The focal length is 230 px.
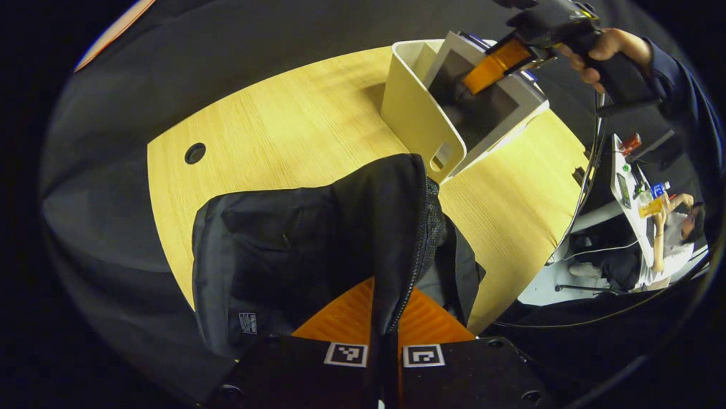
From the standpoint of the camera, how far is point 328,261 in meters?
0.331

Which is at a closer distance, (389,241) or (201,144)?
(389,241)

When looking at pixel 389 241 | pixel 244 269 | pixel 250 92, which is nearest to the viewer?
pixel 389 241

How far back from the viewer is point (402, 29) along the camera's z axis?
1.586 feet

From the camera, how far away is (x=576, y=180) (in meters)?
0.480

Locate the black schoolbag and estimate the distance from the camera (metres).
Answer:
(298, 254), 0.337 metres

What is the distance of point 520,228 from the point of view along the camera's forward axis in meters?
0.411

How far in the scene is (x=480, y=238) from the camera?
390 mm

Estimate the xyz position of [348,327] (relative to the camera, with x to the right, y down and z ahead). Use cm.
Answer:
(-0.7, 6.0, 8.6)

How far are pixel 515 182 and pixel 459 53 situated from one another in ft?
1.213

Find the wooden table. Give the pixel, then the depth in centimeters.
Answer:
(284, 123), 43.2 centimeters

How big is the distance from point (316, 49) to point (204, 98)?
0.304m

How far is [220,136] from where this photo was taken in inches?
16.09

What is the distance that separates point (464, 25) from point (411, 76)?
55.2cm

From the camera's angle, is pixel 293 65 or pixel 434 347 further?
pixel 293 65

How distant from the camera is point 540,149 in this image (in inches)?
19.61

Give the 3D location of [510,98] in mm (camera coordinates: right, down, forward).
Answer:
(165, -134, 194)

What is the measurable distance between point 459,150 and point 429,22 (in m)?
0.584

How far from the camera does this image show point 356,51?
0.519 m
